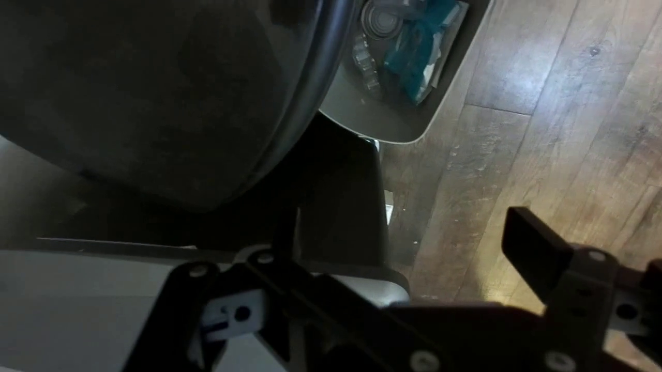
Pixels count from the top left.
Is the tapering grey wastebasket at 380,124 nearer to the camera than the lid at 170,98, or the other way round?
Pretty sure it's the lid.
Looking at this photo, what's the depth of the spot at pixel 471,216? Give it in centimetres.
I'd say 100.7 centimetres.
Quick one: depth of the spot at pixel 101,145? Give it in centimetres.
It's about 34.3 centimetres away.
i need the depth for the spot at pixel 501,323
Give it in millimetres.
Roughly 91 millimetres from the viewpoint.
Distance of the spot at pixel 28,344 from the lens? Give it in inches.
15.9 inches or so.
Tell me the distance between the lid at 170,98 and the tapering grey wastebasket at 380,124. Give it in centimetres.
42.7 centimetres
